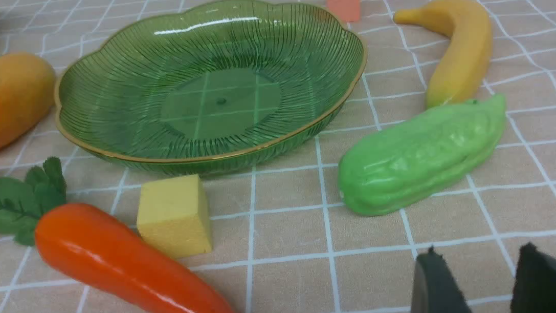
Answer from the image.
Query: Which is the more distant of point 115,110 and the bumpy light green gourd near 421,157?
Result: point 115,110
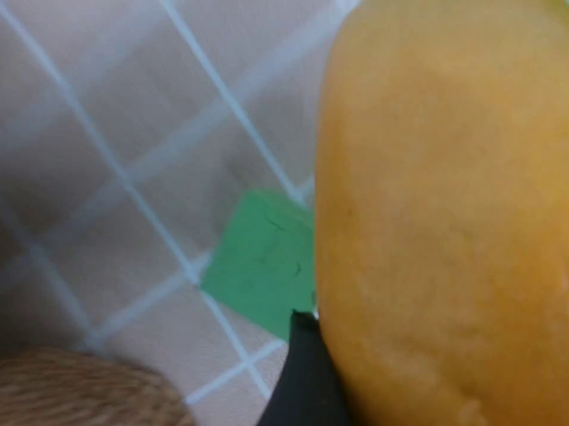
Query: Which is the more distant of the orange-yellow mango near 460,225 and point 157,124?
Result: point 157,124
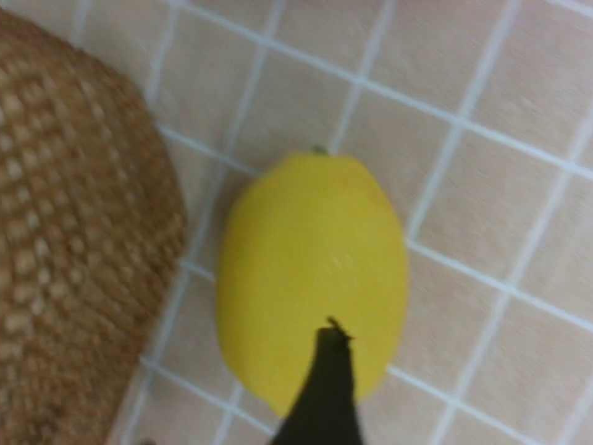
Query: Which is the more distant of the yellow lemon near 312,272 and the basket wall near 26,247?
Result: yellow lemon
